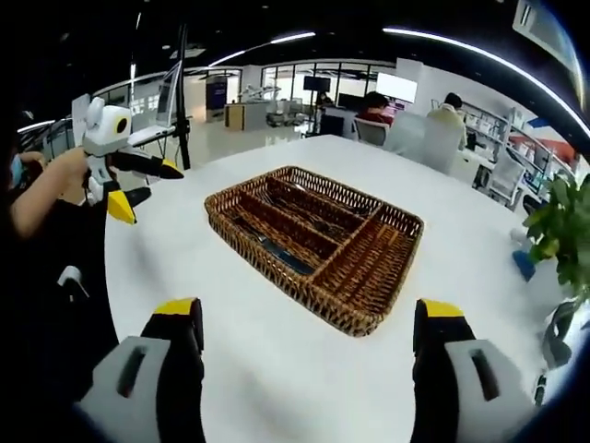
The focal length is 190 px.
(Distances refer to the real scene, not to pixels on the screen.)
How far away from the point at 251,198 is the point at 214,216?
0.086 m

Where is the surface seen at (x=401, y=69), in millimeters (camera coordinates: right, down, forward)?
(2270, -3465, 3246)

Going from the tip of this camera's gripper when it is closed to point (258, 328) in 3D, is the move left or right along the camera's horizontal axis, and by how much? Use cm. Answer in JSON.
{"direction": "left", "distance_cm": 6.9}

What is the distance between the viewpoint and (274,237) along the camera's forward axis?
335mm

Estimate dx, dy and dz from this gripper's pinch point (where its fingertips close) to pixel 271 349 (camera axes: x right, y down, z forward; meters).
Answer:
(-0.051, 0.098, 0.056)

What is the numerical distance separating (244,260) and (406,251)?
0.285 metres

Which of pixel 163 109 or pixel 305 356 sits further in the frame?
pixel 163 109

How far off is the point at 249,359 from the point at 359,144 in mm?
1079

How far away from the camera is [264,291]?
9.98 inches

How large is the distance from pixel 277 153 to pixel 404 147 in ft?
2.587

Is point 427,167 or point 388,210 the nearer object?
point 388,210

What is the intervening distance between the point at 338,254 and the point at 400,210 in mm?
185

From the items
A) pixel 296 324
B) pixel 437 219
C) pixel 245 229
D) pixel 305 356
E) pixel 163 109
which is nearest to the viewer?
pixel 305 356

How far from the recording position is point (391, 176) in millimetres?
665

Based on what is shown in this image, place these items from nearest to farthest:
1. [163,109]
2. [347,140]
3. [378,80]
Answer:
[163,109]
[347,140]
[378,80]

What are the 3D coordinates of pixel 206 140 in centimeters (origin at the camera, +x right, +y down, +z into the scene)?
(-224.6, -168.8, 376.1)

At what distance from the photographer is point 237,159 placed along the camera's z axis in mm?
671

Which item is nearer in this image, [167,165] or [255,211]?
[167,165]

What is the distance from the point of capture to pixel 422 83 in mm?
3143

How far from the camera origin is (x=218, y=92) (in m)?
4.698

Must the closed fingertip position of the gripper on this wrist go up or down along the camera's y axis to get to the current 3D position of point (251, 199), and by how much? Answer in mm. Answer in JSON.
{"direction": "up", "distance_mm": 86}

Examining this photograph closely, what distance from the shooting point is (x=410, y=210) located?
48.2 centimetres

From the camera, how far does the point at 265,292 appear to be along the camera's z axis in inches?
9.95

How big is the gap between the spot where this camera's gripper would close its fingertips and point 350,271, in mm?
168

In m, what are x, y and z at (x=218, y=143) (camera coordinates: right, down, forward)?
(-1.820, -1.497, 3.569)

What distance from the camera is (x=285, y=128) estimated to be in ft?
15.489

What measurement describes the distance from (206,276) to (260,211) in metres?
0.159
